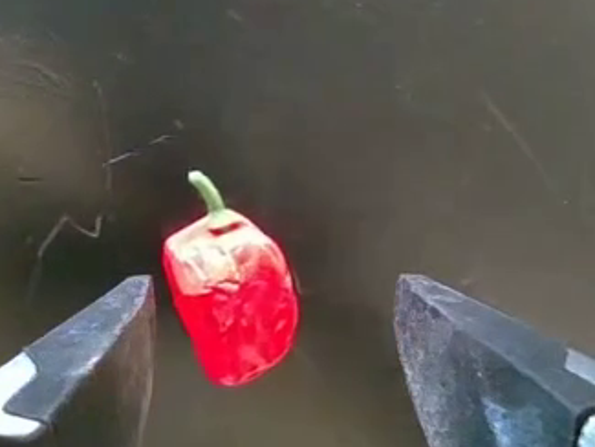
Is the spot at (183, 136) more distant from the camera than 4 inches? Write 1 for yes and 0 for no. 1
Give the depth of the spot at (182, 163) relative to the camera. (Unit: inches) Somewhere near 5.7 inches.
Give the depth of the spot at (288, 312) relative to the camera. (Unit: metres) Estimated at 0.141 metres.
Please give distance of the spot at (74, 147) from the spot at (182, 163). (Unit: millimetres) 26 millimetres or so.
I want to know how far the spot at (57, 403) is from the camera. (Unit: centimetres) Estimated at 6.0 centimetres.
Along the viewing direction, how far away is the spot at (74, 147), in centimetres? It's about 13.8 centimetres away.
